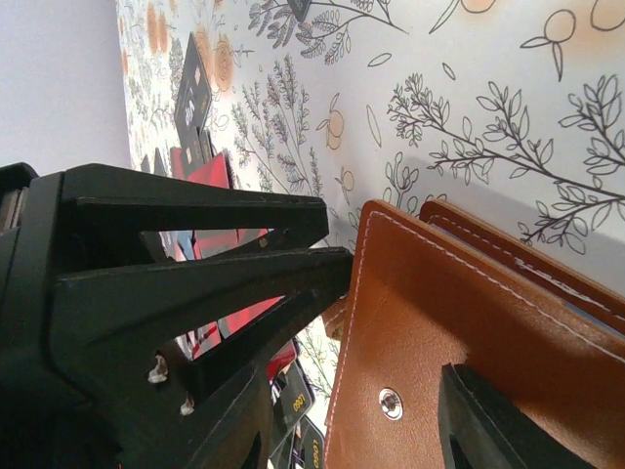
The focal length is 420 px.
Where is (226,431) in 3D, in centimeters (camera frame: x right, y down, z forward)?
(-1.4, 3.2, 7.0)

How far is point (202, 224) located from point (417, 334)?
77mm

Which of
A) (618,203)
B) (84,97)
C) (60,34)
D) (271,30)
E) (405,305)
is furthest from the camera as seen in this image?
(84,97)

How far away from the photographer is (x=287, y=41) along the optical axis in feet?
0.55

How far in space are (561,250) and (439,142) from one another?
0.04m

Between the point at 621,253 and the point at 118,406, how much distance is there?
114 millimetres

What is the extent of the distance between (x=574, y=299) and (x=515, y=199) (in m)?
0.02

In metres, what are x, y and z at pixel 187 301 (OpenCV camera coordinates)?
(-0.030, 0.016, 0.103)

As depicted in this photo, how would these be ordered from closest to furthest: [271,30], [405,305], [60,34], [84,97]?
[405,305] < [271,30] < [60,34] < [84,97]

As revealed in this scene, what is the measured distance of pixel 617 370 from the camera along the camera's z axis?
0.201 ft

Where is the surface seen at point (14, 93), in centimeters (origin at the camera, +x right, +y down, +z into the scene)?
(-36.5, -17.4, 55.1)

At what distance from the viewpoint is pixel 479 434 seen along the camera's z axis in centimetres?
6.7

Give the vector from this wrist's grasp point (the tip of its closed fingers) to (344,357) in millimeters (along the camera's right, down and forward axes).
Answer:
(-1, 3, 33)

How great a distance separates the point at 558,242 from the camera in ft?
0.27

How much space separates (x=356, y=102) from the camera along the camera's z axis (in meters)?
0.13

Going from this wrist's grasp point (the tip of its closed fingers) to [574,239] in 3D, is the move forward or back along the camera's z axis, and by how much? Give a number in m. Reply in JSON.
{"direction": "back", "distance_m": 0.017}

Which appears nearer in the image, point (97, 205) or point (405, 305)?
point (405, 305)

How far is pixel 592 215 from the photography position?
0.07m

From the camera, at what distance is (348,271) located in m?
0.13

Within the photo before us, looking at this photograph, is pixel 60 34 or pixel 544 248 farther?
pixel 60 34

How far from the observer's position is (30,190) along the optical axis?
131 mm

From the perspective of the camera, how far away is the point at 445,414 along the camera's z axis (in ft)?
0.29

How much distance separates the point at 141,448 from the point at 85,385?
3.2 centimetres

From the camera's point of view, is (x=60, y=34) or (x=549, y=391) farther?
(x=60, y=34)

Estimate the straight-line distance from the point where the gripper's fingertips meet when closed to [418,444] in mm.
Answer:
27

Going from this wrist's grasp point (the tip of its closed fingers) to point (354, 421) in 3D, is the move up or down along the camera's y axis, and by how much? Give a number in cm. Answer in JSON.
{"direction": "down", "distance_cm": 2.2}

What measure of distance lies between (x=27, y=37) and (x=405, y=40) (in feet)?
1.92
